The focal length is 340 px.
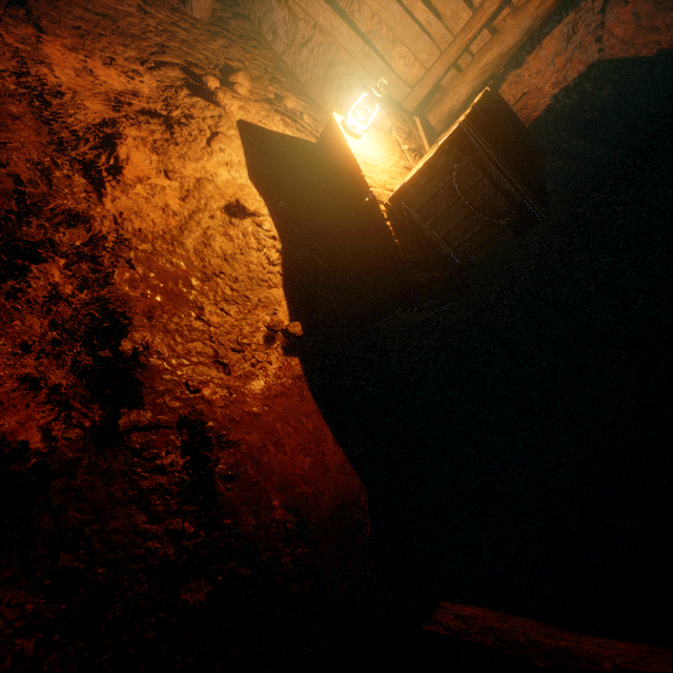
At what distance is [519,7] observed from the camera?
3.94 meters

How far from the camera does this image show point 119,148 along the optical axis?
285cm

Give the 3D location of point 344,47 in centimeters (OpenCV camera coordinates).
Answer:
(11, -396, 462)

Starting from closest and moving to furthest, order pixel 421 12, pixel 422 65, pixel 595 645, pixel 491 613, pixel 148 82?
pixel 595 645 < pixel 491 613 < pixel 148 82 < pixel 421 12 < pixel 422 65

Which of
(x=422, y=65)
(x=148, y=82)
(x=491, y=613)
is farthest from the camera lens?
(x=422, y=65)

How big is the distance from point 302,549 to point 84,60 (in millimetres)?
4609

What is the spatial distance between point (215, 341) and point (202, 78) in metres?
3.10

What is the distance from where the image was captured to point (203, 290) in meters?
2.82

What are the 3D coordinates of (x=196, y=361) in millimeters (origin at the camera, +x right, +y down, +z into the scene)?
(-1047, 184, 2510)

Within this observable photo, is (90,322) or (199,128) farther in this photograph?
(199,128)

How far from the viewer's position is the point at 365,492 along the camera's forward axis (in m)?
2.73

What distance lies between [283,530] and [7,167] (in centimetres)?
302

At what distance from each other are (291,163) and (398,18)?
2.40 meters

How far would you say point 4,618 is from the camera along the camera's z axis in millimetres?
1482

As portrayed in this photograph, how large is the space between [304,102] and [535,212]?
3.95 metres

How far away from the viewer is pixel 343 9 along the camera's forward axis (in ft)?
15.3

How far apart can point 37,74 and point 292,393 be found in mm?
3385

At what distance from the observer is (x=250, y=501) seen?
2.19 metres

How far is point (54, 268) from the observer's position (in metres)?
2.23

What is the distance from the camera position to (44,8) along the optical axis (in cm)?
306

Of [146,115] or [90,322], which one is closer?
[90,322]

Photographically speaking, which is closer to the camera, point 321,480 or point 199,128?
point 321,480

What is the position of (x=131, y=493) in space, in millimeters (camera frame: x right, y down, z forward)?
(-1173, 902, 1930)
